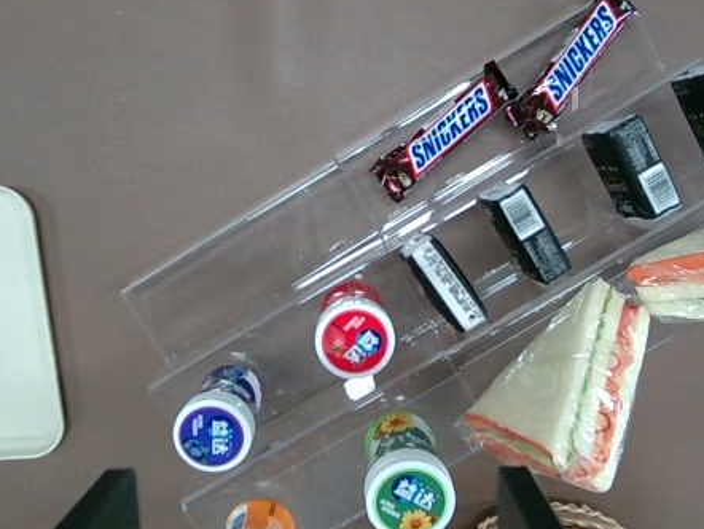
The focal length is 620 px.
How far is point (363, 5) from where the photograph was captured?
548 mm

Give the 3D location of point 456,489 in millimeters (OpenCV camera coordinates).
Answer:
(106, 228, 618)

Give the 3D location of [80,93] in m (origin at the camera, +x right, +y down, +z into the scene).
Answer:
(-0.248, -0.157, 0.562)

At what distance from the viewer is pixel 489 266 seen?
580 mm

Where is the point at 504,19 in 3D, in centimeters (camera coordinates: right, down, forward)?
(13.7, -22.1, 54.9)

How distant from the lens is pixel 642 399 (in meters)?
0.603

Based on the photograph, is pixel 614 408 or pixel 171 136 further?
pixel 171 136

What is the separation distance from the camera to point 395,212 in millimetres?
573

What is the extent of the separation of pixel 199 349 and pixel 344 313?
23.5cm

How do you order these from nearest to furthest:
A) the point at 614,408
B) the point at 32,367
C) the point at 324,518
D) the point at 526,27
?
the point at 614,408 < the point at 324,518 < the point at 526,27 < the point at 32,367

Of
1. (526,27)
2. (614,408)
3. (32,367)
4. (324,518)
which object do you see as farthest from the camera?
(32,367)

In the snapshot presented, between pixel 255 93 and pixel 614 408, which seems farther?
pixel 255 93

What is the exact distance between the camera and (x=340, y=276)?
0.579m

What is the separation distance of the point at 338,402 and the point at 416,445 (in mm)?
194

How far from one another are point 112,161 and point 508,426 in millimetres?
420

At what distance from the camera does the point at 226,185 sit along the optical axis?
1.883ft

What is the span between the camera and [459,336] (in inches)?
18.49

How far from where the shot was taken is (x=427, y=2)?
0.547 m

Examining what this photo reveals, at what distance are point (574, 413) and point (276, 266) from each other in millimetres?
314

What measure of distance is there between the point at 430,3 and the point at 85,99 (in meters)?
0.326

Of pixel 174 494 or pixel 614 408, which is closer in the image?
pixel 614 408

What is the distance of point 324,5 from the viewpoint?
0.549m

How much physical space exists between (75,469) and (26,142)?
1.058 ft
